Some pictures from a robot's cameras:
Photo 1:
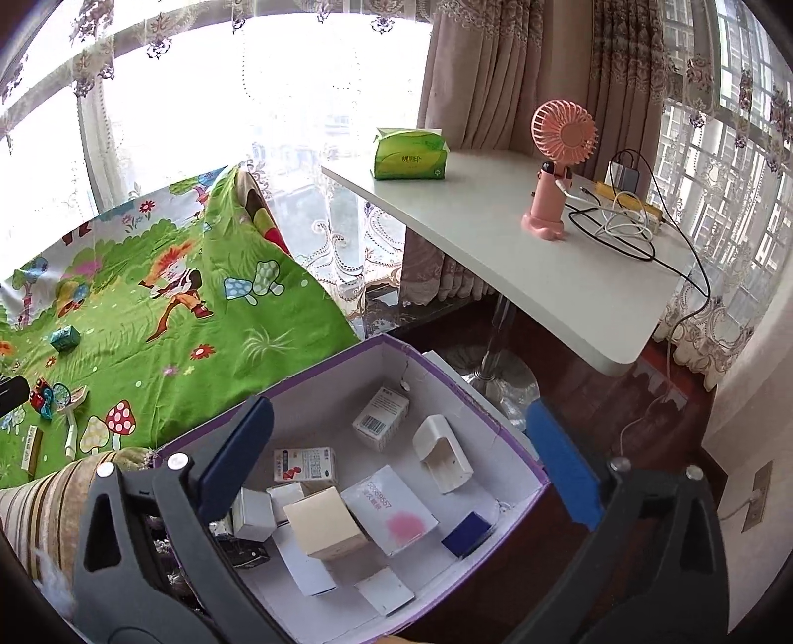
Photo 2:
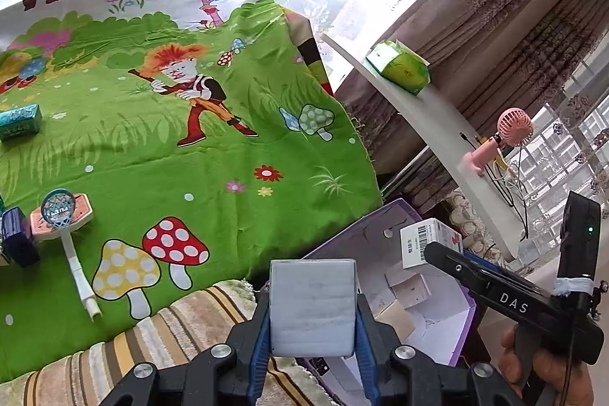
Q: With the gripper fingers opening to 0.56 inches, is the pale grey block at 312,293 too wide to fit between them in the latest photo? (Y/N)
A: Y.
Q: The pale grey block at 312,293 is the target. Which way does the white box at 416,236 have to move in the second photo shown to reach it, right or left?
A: left
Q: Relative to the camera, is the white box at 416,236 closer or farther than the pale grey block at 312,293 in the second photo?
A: farther
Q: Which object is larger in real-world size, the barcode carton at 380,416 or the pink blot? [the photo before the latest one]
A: barcode carton
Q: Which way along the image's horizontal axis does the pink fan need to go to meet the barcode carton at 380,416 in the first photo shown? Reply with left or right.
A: left
